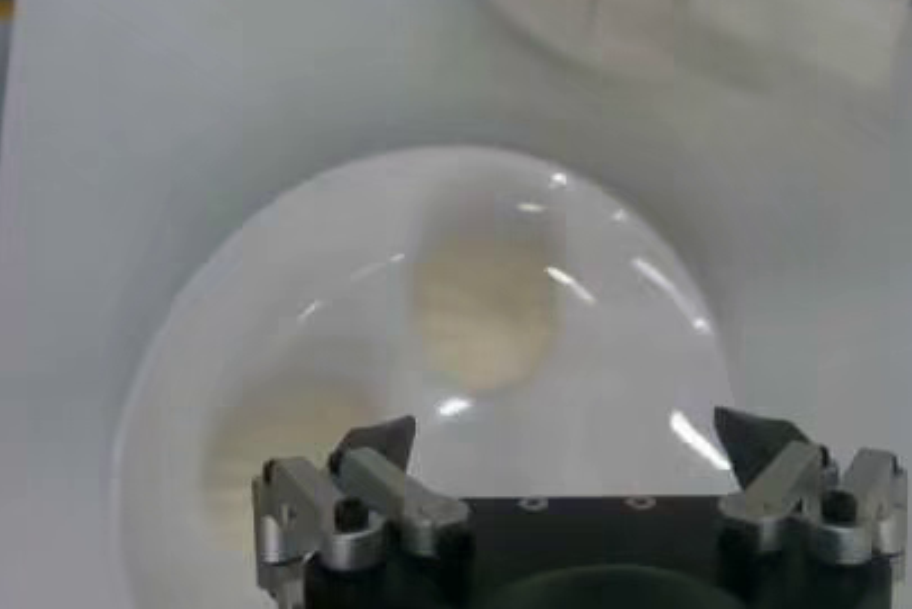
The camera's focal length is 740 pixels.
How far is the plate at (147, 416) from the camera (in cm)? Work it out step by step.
Real span ≈ 29.1 cm
Edges: (113, 482), (685, 272)
Span in the image = √((685 - 113)² + (482 - 272)²) = 609 px
Distance = focal length · real span / span in the image = 740 · 29.1 / 609 = 35.4 cm
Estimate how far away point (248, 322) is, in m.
0.345
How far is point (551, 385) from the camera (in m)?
0.403
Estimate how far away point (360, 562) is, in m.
0.145
